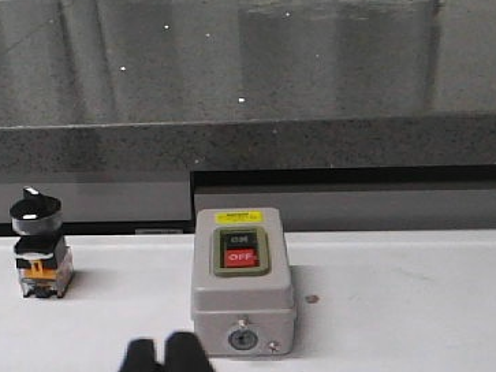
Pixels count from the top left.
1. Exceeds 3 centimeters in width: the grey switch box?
Yes.
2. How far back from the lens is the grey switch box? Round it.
~38 centimeters.
